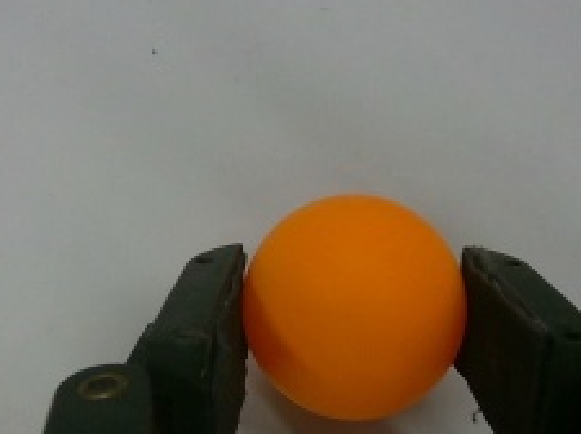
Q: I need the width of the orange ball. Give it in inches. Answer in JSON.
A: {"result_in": 1.3}
